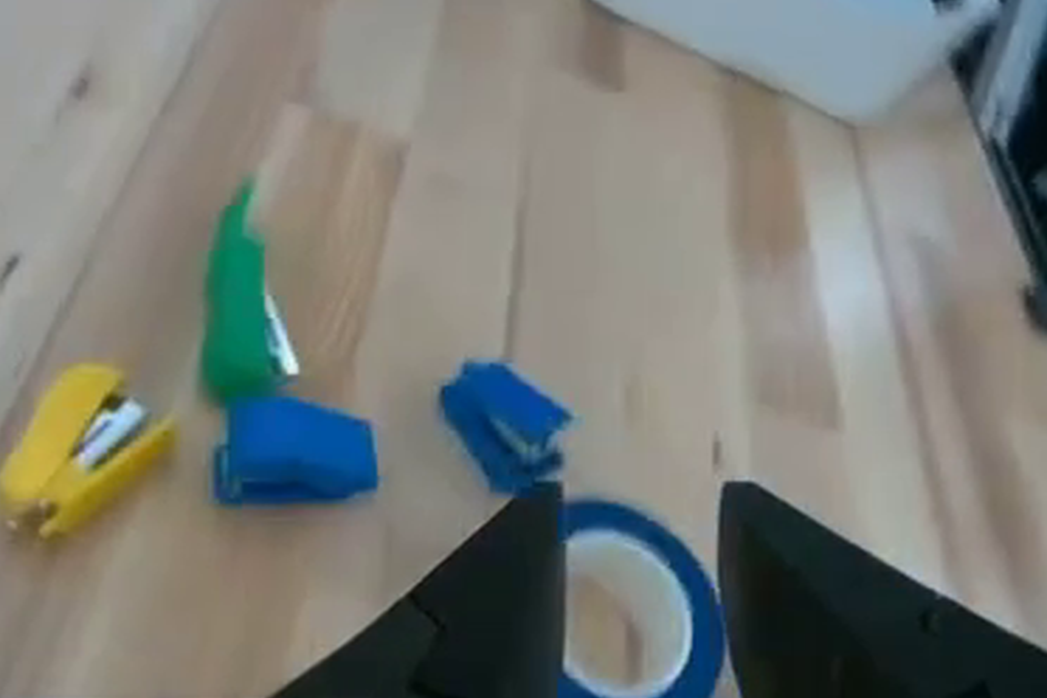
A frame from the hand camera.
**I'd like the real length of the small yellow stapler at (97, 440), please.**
It's 0.037 m long.

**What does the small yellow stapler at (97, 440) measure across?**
About 0.025 m.

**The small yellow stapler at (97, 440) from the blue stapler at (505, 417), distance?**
Straight line: 0.101 m.

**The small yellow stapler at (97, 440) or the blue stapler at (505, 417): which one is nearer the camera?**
It's the small yellow stapler.

